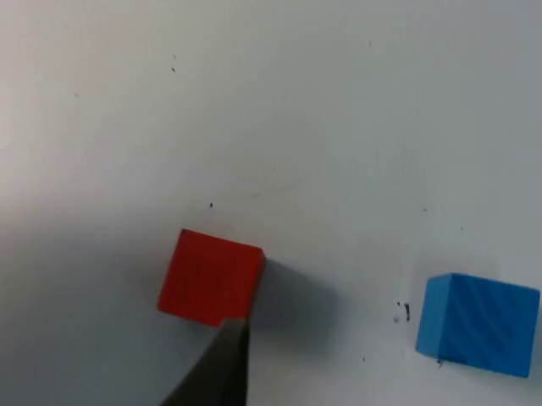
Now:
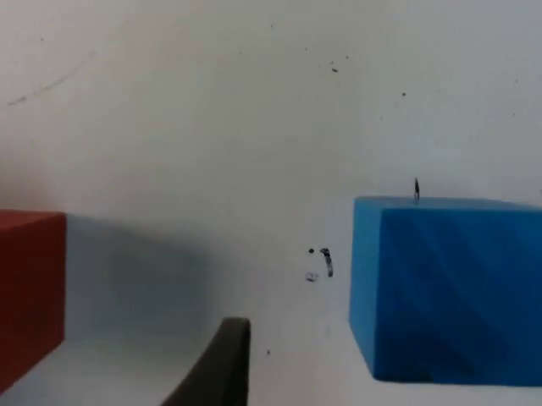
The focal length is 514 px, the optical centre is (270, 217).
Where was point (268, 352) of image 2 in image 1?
[363, 358]
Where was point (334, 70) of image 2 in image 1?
[425, 208]
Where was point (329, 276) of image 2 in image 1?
[407, 320]
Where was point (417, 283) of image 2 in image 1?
[465, 312]
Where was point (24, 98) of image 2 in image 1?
[256, 191]
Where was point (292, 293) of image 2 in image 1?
[383, 326]
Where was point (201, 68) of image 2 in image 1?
[353, 193]
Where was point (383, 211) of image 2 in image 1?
[452, 274]
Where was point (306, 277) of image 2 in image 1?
[393, 318]
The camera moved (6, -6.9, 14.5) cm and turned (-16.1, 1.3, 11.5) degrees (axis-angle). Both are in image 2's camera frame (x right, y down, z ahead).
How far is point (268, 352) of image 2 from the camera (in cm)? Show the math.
Same point in image 1: (363, 358)
Lens distortion: small
Without the rotation = (363, 358) rotated by (16.1, -1.3, -11.5) degrees = (359, 192)
Parallax in y = 192 − 352 = -160 px
Pixels from centre = 192 − 217 = -25 px
Depth = (focal length × move down − pixels from centre × move ahead) ÷ parallax = (514 × (-6.9) − (-25) × 14.5) ÷ (-160) = (-3546.6 − (-362.5)) ÷ (-160) = -3184.1 ÷ (-160) = 19.9 cm
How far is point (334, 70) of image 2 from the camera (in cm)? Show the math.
Same point in image 1: (425, 208)
Lens distortion: small
Without the rotation = (425, 208) rotated by (16.1, -1.3, -11.5) degrees = (400, 28)
Parallax in x = 400 − 334 = 66 px
Pixels from centre = 400 − 270 = 130 px
Depth = (focal length × move right − pixels from centre × move ahead) ÷ parallax = (514 × 6 − 130 × 14.5) ÷ 66 = (3084 − 1885) ÷ 66 = 1199 ÷ 66 = 18.2 cm
